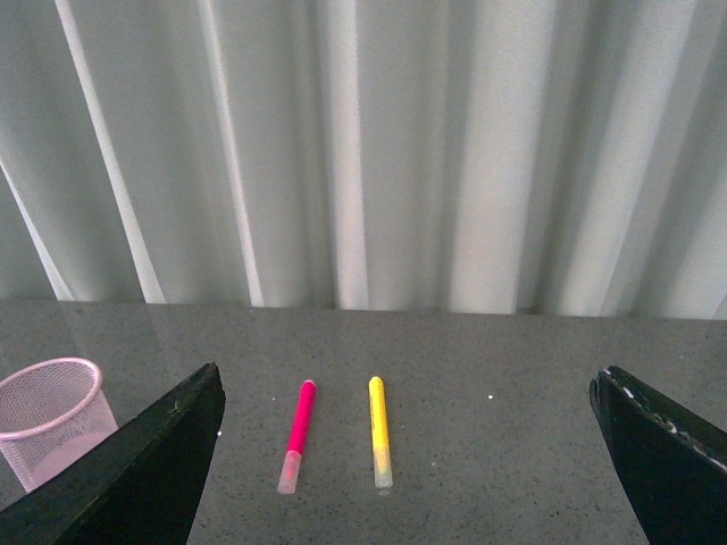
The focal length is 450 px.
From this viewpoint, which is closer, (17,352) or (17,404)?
(17,404)

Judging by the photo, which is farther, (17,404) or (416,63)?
(416,63)

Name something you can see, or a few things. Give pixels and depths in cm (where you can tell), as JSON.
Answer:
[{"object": "pink pen", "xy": [297, 434], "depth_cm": 44.2}, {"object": "cup", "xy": [52, 419]}]

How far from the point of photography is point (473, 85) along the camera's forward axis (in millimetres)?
505

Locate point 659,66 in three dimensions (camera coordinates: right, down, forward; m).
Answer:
(0.306, -0.219, 0.464)

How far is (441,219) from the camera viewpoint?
0.63 metres

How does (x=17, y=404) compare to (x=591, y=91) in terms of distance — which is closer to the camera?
(x=17, y=404)

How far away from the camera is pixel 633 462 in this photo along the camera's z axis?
8.6cm

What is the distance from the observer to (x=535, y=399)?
49.2 cm

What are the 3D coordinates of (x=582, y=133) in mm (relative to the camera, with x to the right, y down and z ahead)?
(265, -176, 545)

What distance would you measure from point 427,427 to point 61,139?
58.3cm

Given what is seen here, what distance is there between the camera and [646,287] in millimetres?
656

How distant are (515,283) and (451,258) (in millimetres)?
94

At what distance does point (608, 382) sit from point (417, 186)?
51.4 centimetres

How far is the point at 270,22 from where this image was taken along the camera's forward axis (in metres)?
0.49

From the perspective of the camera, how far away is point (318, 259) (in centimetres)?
67.1

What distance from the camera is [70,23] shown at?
472mm

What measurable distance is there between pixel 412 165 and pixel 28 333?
1.862 feet
